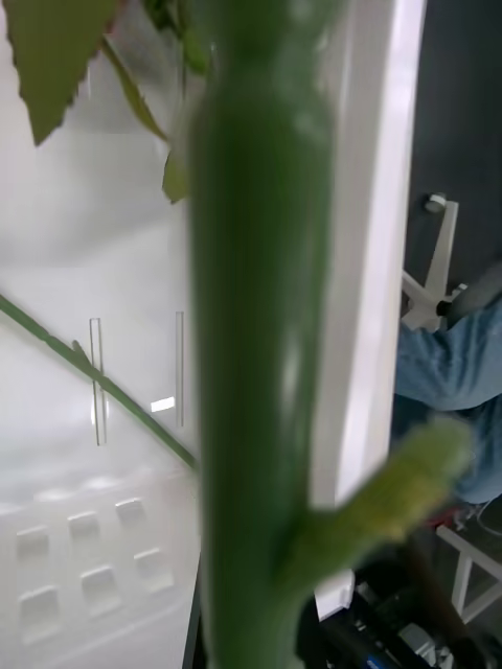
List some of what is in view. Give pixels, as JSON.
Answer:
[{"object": "green stem", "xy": [257, 366]}]

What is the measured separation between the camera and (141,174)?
0.200m

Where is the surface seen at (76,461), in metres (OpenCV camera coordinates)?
(-0.095, 0.071, 0.230)

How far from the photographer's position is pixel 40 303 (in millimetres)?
193

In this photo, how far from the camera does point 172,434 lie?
25.3 centimetres

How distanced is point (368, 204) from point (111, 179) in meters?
0.119

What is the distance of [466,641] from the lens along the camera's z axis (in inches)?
25.55

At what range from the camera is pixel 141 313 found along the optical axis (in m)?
0.218

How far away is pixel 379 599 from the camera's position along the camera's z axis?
1.727m

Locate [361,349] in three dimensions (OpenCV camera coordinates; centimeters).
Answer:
(4.9, 0.6, 17.5)

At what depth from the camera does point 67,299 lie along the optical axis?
19.8cm

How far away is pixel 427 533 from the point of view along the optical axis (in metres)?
1.970

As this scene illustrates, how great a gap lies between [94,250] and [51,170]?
0.038m

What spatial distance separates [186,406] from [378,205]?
0.156 metres

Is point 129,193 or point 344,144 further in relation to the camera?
point 129,193

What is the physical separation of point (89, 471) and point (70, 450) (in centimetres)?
1.9

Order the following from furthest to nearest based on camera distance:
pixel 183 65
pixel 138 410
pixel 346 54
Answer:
pixel 138 410
pixel 183 65
pixel 346 54

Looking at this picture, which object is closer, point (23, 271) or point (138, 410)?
point (23, 271)
